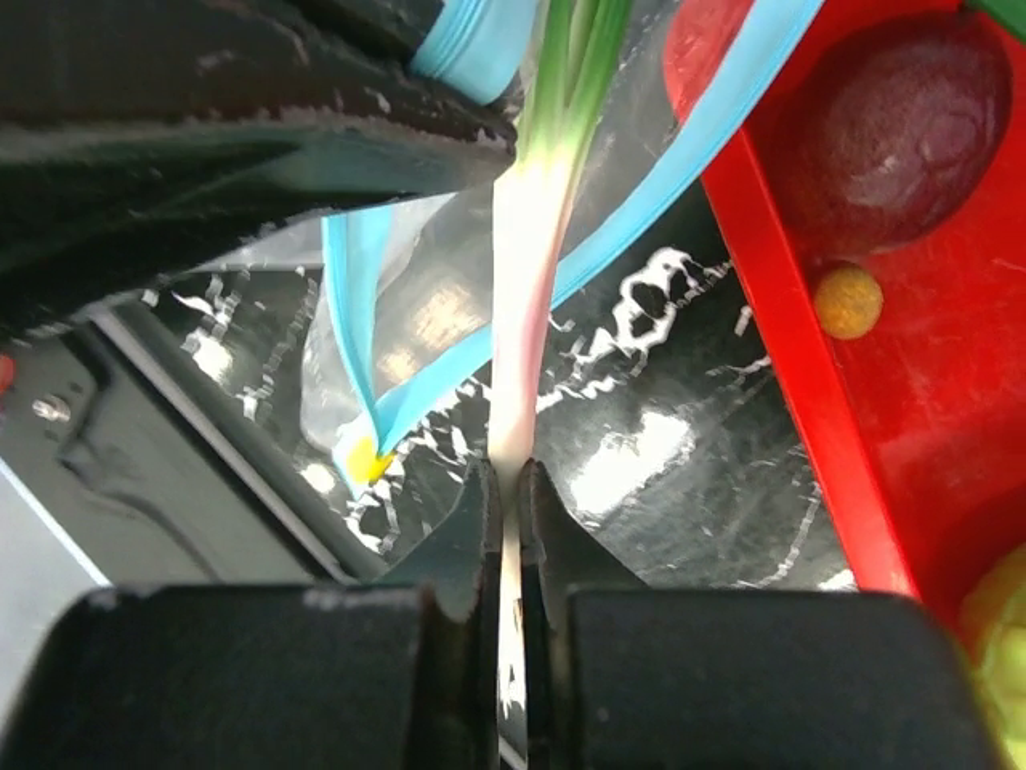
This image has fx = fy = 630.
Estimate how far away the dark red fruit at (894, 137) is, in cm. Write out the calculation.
Real size ≈ 5.7 cm
Opposite edges: (855, 33), (930, 231)
Size in the image = √((930 - 855)² + (231 - 33)²) = 212 px
Distance from the camera = focal length × real size / size in the image = 630 × 5.7 / 212 = 16.9 cm
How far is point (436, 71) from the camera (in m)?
0.067
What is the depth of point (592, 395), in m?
0.258
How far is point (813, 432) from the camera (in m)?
0.158
